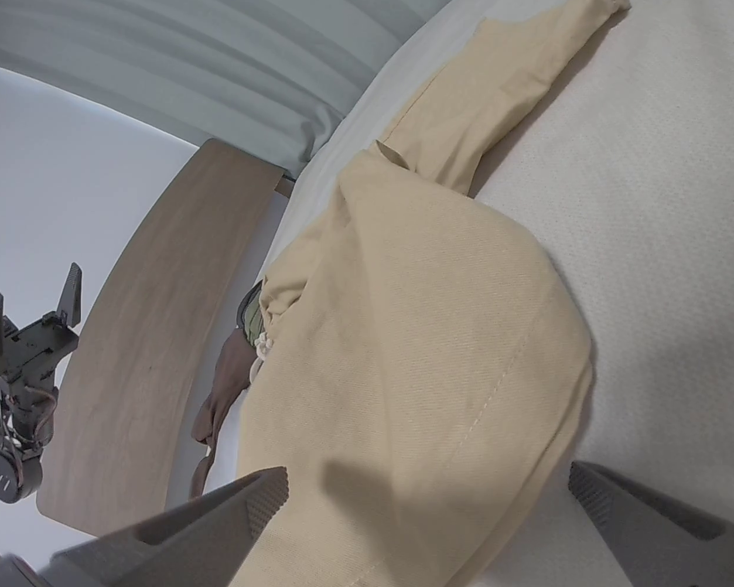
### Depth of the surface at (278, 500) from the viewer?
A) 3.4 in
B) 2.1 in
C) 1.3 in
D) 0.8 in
A)

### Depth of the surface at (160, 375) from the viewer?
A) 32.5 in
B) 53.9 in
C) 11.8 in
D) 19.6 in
A)

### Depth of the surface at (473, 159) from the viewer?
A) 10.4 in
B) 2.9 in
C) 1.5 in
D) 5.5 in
D)

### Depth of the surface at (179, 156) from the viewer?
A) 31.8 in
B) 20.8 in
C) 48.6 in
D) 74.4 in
C)

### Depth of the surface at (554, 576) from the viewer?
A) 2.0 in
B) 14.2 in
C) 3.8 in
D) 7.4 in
A)

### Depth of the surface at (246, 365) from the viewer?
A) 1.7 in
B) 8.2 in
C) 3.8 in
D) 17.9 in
D)

